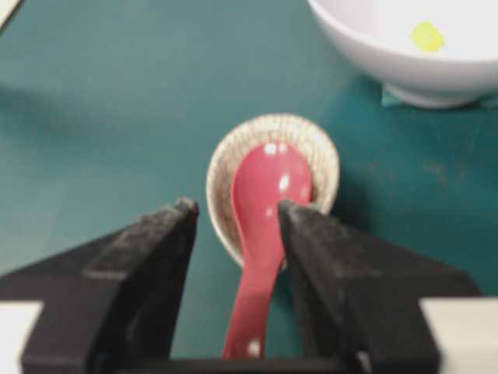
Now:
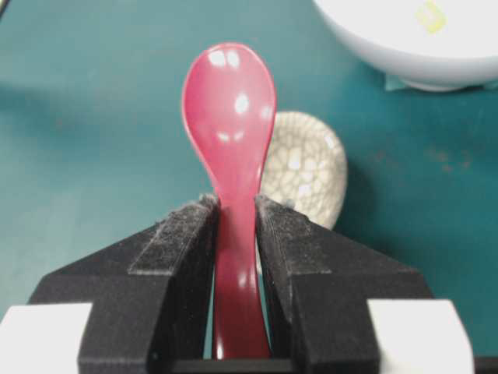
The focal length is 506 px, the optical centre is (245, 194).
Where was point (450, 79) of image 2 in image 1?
[446, 85]
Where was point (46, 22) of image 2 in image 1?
[48, 30]
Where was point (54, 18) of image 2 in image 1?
[57, 26]
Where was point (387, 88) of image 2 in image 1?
[384, 102]
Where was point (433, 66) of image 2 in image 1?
[429, 70]
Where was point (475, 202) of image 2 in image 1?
[471, 214]
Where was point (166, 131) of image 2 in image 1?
[158, 134]
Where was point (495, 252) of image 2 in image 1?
[490, 264]
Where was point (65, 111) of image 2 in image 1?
[58, 112]
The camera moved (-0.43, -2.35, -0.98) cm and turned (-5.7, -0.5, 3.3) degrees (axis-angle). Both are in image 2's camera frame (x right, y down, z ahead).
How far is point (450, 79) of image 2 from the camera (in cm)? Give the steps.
In image 1: (446, 85)
Lens distortion: small
With the camera's turn undone = (446, 85) rotated by (5.7, 0.5, -3.3) degrees = (449, 18)
Disparity in y = 18 - 79 = -61 px
Pixels from centre = 18 - 194 = -176 px
Depth = (focal length × move down - pixels from centre × move ahead) / disparity = (506 × (-2.35) - (-176) × (-0.98)) / (-61) = (-1189.1 - 172.48) / (-61) = -1361.58 / (-61) = 22.3 cm
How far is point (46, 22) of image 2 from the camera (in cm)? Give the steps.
In image 1: (48, 30)
Lens distortion: small
With the camera's turn undone = (48, 30) rotated by (5.7, 0.5, -3.3) degrees = (35, -15)
Disparity in y = -15 - 22 = -37 px
Pixels from centre = -15 - 194 = -209 px
Depth = (focal length × move down - pixels from centre × move ahead) / disparity = (506 × (-2.35) - (-209) × (-0.98)) / (-37) = (-1189.1 - 204.82) / (-37) = -1393.92 / (-37) = 37.7 cm
